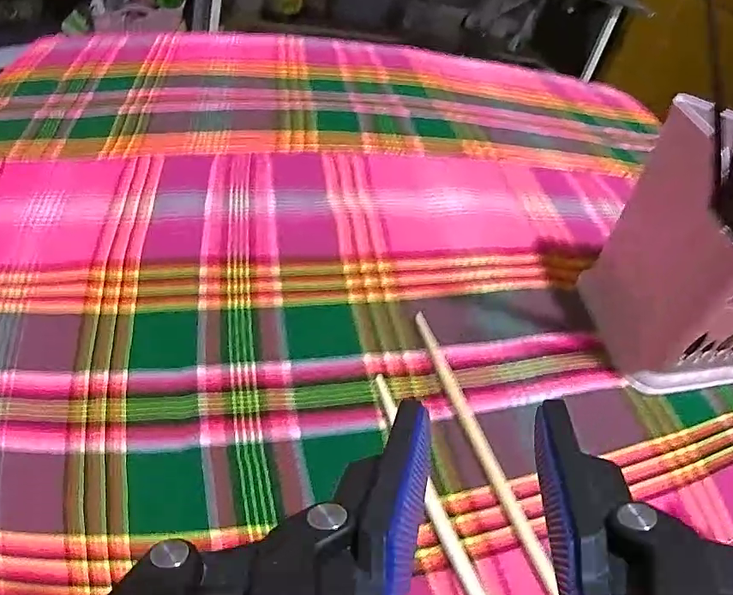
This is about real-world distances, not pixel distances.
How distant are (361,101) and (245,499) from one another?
0.341 m

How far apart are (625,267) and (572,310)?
0.140ft

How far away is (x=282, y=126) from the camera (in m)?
0.385

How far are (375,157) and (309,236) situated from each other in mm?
102

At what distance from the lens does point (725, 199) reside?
195mm

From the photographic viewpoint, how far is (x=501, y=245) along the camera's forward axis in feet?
1.087

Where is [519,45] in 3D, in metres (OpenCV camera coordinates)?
(0.463, -0.814, 1.508)

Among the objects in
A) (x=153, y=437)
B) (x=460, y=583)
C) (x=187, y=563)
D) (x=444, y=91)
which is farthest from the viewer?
(x=444, y=91)

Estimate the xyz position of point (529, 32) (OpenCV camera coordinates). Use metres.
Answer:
(0.490, -0.860, 1.487)

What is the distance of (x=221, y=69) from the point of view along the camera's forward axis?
17.47 inches

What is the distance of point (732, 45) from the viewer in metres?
1.322

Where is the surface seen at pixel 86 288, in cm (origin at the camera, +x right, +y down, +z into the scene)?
(-15.2, -0.3, 25.5)

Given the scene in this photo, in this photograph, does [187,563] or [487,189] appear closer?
[187,563]

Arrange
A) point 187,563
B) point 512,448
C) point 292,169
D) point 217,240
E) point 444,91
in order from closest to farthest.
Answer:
point 187,563 → point 512,448 → point 217,240 → point 292,169 → point 444,91

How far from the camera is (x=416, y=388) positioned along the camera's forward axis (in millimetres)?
249

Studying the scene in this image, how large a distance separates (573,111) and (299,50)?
30.8cm

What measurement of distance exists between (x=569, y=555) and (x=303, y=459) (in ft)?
0.524

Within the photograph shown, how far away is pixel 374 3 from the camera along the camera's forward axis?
136.7 cm

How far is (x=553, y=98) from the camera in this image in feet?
1.784

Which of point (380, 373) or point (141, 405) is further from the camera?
point (380, 373)

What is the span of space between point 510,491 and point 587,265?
184 millimetres

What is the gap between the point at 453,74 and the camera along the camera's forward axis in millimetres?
527

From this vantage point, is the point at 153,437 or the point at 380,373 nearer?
the point at 153,437
